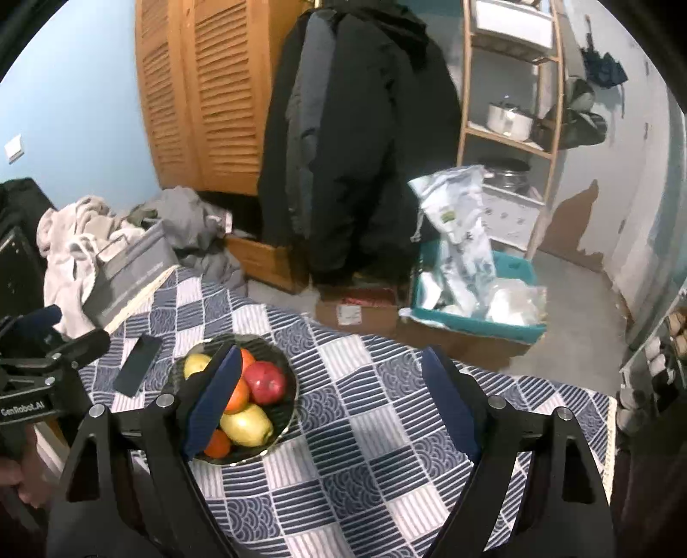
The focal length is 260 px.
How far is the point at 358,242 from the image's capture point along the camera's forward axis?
748 millimetres

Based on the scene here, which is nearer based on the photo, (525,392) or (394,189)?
(525,392)

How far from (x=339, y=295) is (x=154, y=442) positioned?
0.865 m

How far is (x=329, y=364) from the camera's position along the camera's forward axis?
17.07 inches

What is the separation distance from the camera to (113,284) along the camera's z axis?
50.3 centimetres

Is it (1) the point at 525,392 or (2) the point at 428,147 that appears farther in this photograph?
(2) the point at 428,147

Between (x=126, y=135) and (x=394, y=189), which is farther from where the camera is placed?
(x=126, y=135)

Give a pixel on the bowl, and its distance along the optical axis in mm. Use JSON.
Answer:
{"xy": [289, 397], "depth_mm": 363}

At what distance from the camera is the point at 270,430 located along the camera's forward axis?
1.076 ft

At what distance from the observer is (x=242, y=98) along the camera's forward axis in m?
0.620

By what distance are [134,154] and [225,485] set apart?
1295 millimetres

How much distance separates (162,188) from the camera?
1.059 meters

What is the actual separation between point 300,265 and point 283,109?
590mm

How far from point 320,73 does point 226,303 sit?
56.6 cm

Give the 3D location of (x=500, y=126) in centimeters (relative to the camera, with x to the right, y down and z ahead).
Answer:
(48.5, -43.6, 55.6)

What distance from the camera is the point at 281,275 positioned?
3.329ft

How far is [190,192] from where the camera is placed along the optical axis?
0.861 metres

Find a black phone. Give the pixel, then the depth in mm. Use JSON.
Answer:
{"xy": [138, 364], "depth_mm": 422}

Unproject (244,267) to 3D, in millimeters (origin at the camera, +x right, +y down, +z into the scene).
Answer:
(-379, -43, 1096)
